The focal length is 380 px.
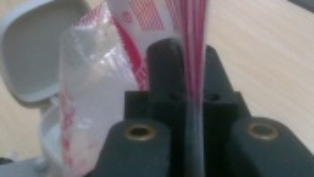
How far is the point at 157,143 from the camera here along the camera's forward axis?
0.070m

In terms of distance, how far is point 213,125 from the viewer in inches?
3.19

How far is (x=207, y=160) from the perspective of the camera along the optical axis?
0.268 ft

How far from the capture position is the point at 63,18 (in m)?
0.261

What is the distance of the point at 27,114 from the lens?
411 mm

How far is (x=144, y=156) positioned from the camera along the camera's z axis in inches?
2.60

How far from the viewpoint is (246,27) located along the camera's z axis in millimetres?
537

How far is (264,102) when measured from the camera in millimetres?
435

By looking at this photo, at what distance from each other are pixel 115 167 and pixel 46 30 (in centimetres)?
21.2

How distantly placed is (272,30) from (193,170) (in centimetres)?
49.0

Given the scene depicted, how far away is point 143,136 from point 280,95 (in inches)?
15.61

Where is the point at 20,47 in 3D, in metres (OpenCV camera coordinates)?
(-0.091, -0.027, 0.248)

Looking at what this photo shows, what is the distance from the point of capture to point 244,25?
21.32 inches

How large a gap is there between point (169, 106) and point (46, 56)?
0.207m

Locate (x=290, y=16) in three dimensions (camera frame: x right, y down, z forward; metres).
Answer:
(0.196, -0.106, 0.560)

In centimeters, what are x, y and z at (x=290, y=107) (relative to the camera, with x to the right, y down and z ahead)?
(14.6, 2.0, 43.1)
